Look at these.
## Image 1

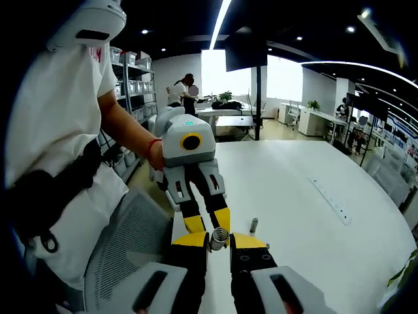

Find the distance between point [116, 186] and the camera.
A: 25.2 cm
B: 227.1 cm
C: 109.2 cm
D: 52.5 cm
A
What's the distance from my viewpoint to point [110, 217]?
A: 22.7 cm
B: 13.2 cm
A
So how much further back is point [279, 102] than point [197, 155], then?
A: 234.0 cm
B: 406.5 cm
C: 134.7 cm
B
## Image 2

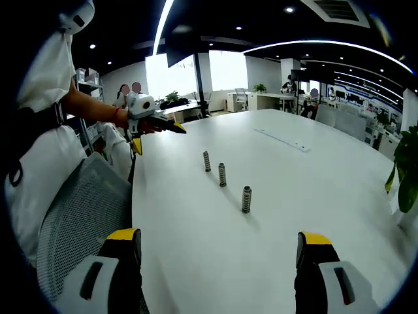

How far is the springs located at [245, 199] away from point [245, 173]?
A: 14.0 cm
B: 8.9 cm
A
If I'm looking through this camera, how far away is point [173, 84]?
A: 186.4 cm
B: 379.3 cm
B
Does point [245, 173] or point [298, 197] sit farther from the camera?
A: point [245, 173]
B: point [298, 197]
A
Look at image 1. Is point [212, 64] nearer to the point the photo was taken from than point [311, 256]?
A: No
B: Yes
A
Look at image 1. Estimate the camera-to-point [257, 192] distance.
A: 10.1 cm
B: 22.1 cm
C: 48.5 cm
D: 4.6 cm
C
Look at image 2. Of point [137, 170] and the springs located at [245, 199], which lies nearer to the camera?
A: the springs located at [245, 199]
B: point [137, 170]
A
